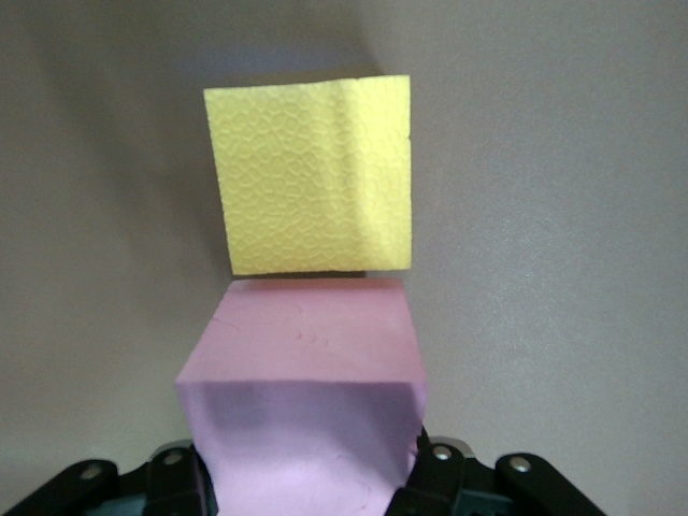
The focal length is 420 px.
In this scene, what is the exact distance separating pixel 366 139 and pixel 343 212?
0.024 meters

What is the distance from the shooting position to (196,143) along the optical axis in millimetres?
192

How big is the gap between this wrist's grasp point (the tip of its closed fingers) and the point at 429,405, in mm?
94

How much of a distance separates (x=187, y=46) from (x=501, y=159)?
0.476 ft

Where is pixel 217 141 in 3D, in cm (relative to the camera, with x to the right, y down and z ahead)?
(-4.0, -3.7, 12.9)

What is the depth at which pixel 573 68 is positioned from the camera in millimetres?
168

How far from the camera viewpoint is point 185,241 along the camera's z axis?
21.0cm

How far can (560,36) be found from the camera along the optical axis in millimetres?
164

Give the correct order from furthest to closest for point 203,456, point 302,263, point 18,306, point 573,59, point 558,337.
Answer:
point 18,306
point 558,337
point 573,59
point 302,263
point 203,456

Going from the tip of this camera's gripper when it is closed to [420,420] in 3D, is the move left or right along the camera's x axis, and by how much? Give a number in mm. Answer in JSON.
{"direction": "right", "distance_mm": 32}

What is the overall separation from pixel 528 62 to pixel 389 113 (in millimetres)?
86

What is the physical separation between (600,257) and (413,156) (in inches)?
3.94

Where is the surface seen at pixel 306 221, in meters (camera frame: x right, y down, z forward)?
(-0.013, -0.012, 0.135)

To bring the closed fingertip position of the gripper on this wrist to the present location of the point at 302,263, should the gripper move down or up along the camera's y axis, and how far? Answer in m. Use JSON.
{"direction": "up", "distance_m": 0.058}

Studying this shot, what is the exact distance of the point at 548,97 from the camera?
0.172 metres

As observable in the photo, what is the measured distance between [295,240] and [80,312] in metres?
0.165

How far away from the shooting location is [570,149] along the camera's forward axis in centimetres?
17.8

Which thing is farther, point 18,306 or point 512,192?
point 18,306

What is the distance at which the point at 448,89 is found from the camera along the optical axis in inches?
6.89

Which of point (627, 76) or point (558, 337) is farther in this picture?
point (558, 337)

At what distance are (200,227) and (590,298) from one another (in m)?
0.195

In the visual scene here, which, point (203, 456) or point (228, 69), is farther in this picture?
point (228, 69)

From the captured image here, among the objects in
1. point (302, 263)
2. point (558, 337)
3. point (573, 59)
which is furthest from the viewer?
point (558, 337)

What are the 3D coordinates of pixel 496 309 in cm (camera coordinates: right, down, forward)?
(7.5, 2.5, 20.8)

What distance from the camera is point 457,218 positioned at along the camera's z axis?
0.194 m

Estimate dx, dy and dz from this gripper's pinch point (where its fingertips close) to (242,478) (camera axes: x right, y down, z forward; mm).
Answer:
(-20, 5, -42)

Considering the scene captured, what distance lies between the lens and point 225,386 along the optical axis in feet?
0.366
